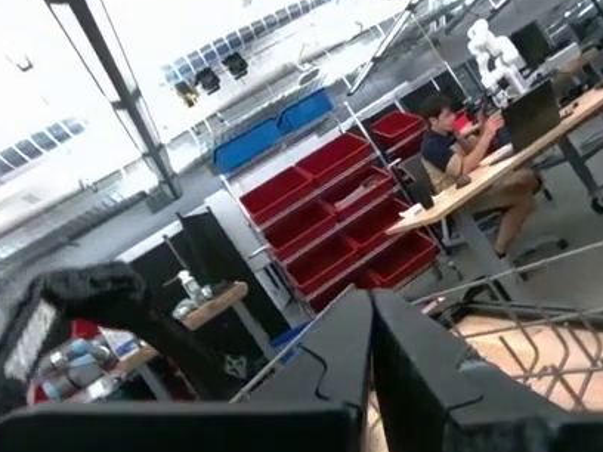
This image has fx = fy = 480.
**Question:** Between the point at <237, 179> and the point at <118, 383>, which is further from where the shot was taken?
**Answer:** the point at <237, 179>

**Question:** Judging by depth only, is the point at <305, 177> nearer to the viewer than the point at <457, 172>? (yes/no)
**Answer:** no

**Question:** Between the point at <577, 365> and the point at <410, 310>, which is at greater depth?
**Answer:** the point at <577, 365>

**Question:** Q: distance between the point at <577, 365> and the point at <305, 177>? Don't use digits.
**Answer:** three hundred forty-six centimetres

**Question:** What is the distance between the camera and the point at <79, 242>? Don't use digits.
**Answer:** four hundred eighty centimetres

